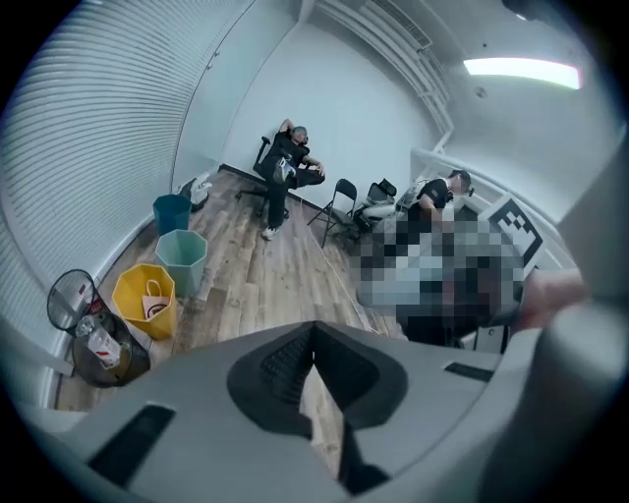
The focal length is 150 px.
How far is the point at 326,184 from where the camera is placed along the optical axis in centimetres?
233.4

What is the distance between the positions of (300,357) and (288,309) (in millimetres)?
912

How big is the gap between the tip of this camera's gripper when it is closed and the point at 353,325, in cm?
119.4

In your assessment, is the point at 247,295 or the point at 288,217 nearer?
the point at 247,295

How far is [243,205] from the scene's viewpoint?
150.5 cm

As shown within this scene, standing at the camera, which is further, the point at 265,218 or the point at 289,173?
the point at 265,218

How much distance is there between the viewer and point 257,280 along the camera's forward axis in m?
0.956

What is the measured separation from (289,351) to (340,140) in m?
2.552

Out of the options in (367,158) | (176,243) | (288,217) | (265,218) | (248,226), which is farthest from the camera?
(367,158)

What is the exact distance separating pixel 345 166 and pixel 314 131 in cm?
72.7

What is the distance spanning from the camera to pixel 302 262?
1.368 m

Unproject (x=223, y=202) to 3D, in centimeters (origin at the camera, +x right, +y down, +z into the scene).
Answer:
(-93.8, -50.7, 134.7)

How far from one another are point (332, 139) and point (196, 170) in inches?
72.84

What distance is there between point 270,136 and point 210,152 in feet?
2.843

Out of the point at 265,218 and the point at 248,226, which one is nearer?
the point at 248,226

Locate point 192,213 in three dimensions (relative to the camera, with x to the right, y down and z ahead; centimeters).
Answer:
(-102.0, -31.8, 100.6)

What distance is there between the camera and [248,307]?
0.788 m

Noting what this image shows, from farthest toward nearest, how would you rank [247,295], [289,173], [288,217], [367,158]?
[367,158] > [288,217] > [289,173] > [247,295]

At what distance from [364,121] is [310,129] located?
843 mm

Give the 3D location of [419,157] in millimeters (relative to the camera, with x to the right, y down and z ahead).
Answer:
(1937, -1743, 2115)

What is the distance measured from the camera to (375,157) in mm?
2128

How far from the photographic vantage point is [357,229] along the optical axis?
1777 millimetres

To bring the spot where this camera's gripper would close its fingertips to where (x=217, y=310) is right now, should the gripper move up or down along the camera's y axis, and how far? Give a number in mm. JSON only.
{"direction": "down", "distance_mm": 261}

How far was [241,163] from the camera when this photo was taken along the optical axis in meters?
1.899

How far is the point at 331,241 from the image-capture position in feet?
6.724

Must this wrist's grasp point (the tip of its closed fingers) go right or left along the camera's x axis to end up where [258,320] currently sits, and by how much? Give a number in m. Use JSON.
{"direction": "left", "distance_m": 0.323}

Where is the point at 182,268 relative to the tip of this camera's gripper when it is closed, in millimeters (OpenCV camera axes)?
(-530, 14, 357)
